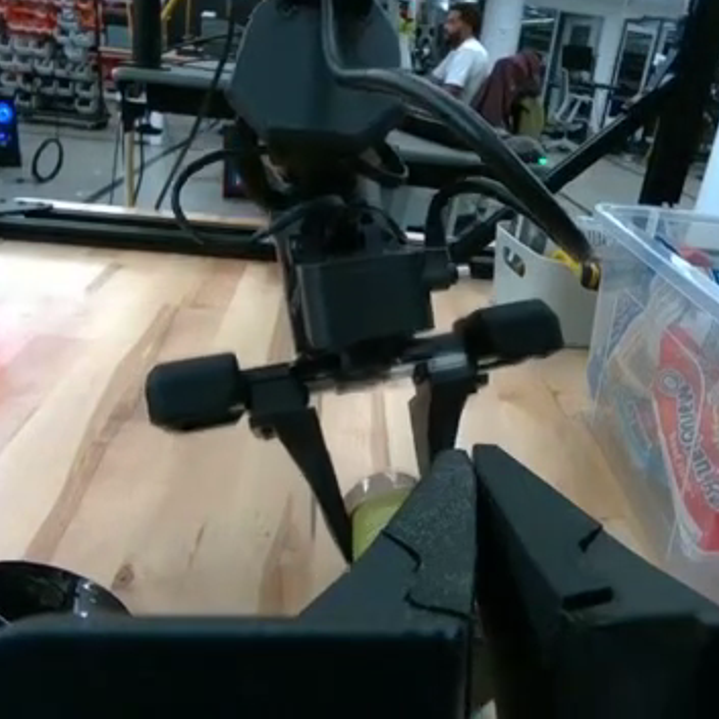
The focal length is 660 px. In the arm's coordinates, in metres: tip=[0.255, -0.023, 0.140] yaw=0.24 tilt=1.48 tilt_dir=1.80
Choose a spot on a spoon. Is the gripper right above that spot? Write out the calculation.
Spoon: pixel (17, 589)
Where the gripper would land: below the image
Error right in the image: about -0.142 m
Error up in the image: about 0.096 m
Image right, in the arm's axes = (cos(yaw), sin(yaw)) = (cos(0.24), sin(0.24)) = (0.971, 0.238)
Image up, in the arm's axes = (-sin(yaw), cos(yaw)) = (-0.238, 0.971)
Move = error right * image right + error up * image up = -0.142 * (0.971, 0.238) + 0.096 * (-0.238, 0.971) = (-0.161, 0.059) m
Target = tip + move = (0.255, -0.023) + (-0.161, 0.059) = (0.094, 0.036) m
Distance to move = sqrt((-0.161)^2 + 0.059^2) = 0.171 m
Lined up (within 0.02 m)? 0.171 >= 0.02, so no
